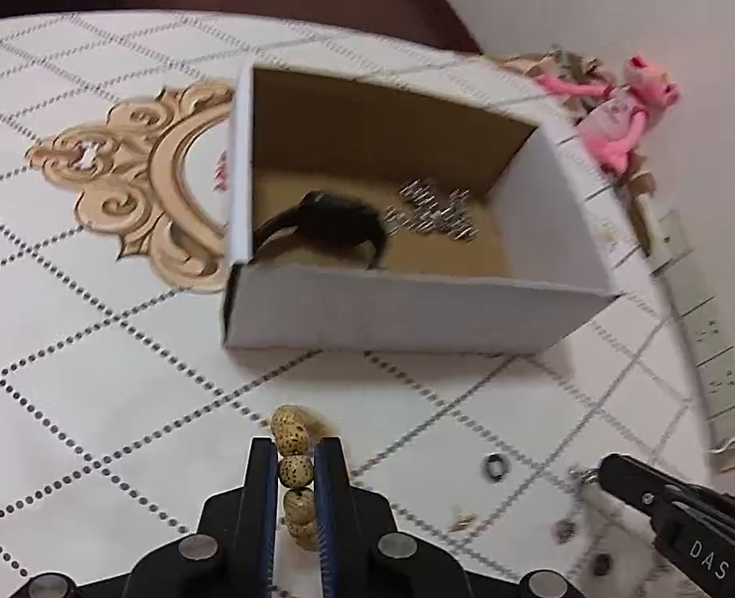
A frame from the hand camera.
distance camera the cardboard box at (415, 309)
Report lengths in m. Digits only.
0.197
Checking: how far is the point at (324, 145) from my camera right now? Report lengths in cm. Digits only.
26.3
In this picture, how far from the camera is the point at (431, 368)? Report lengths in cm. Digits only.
24.1
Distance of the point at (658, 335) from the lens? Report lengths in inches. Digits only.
12.8
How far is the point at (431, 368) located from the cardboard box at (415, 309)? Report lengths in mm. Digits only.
55
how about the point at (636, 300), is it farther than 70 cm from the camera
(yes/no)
no
